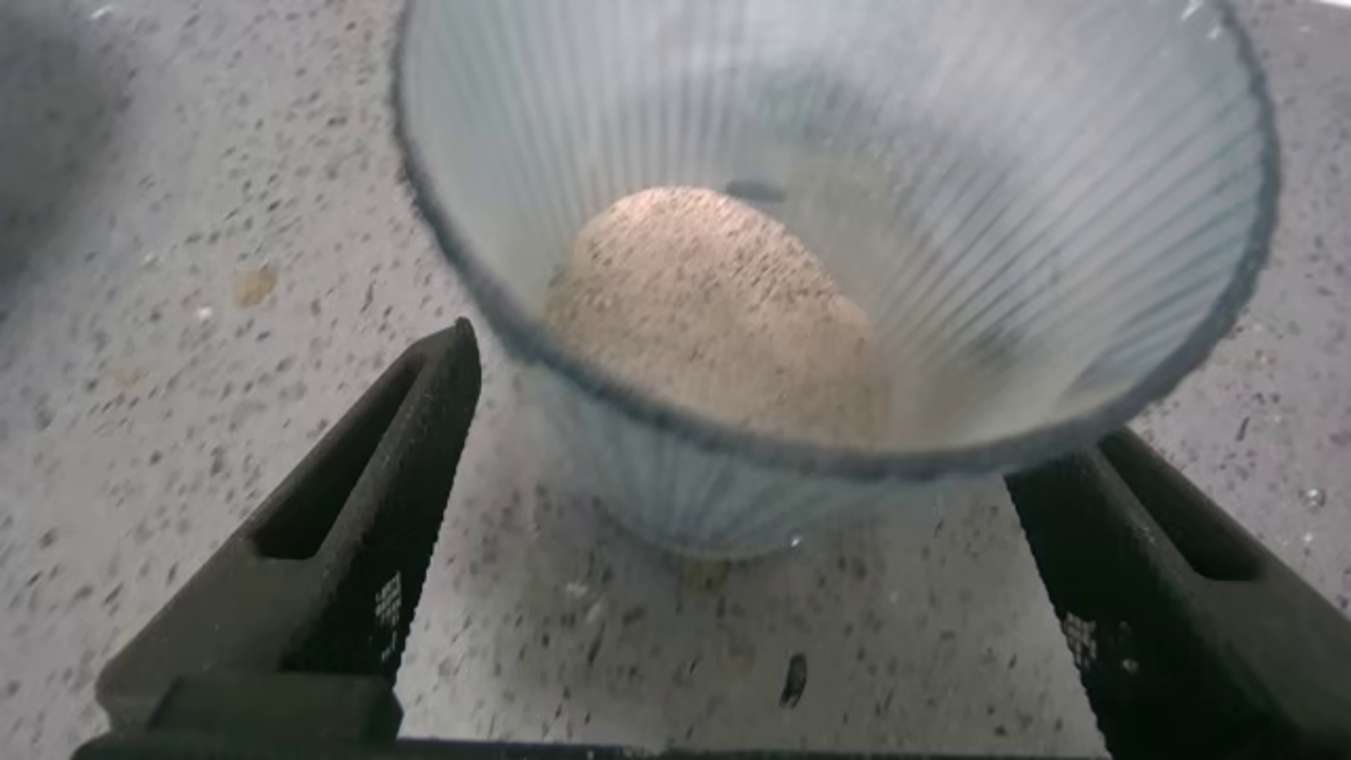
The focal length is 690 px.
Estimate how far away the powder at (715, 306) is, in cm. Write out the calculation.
Actual size ≈ 8.5 cm
Edge pixels: (574, 248), (890, 379)
Size in the image = √((890 - 574)² + (379 - 248)²) = 342 px
Depth = focal length · actual size / size in the image = 690 · 8.5 / 342 = 17.1 cm
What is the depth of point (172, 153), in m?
0.183
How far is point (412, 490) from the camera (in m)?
0.092
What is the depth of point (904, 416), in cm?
15.8
